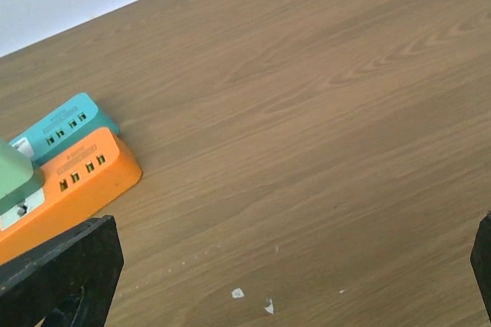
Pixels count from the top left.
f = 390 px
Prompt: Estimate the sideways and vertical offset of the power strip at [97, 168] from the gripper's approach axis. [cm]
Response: left 14.8 cm, down 9.5 cm

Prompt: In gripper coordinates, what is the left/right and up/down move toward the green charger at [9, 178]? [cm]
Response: left 20.2 cm, down 9.2 cm

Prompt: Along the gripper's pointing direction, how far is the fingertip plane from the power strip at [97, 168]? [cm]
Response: around 16.6 cm

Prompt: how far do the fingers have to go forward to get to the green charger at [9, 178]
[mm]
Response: around 149 mm

